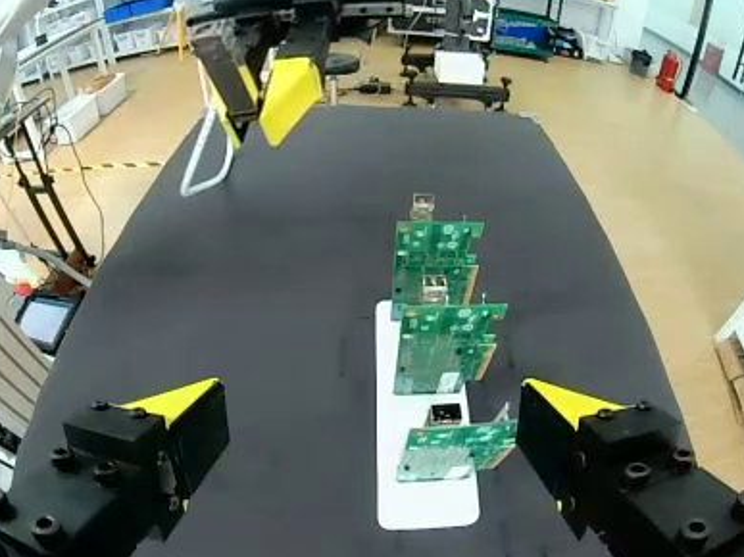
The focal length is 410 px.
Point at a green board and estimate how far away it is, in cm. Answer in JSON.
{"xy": [445, 352], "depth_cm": 27.3}
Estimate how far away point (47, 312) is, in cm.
81.9
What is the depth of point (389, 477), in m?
0.288
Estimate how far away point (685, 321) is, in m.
1.318
